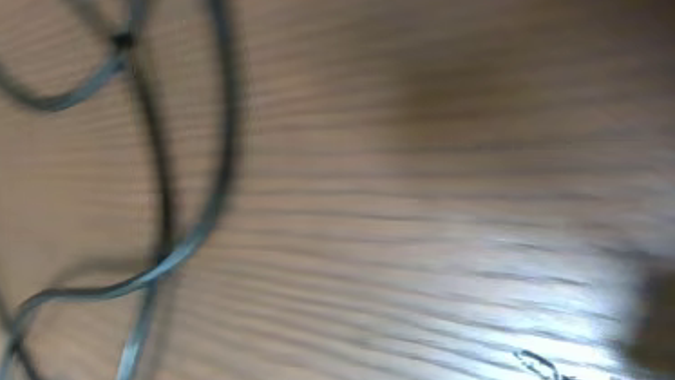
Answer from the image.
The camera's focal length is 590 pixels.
<question>Can you tell if the spot at (111, 91) is closer to the camera than the spot at (621, 263)? (Y/N)</question>
<answer>N.</answer>
<question>I need to know which of the spot at (503, 237) and the spot at (324, 230) is farther from the camera.</question>
<answer>The spot at (324, 230).</answer>
<question>What distance separates the spot at (509, 163) from the camera?</question>
<answer>Approximately 12.0 centimeters.</answer>
<question>please estimate depth for the spot at (49, 342)</question>
<answer>Approximately 25.1 centimeters.</answer>
<question>what is distance of the spot at (576, 364) to the camera</question>
<answer>Approximately 11.7 centimeters.</answer>
